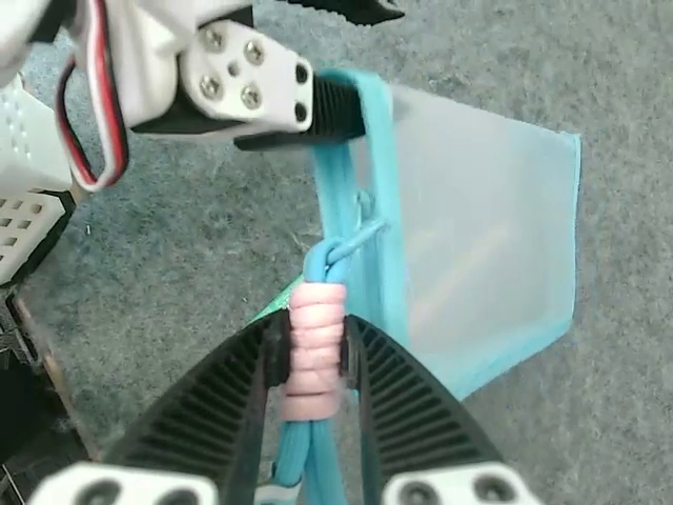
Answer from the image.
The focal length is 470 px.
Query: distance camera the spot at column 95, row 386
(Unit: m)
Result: roughly 0.267 meters
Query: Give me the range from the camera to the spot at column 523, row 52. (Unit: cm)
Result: roughly 31.5 centimeters
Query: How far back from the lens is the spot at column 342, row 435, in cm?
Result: roughly 29.0 centimeters
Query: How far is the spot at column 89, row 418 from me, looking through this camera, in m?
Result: roughly 0.266 meters
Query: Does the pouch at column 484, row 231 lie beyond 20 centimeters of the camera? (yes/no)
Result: yes
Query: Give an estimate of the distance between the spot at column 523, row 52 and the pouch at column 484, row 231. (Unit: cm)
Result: roughly 12.6 centimeters
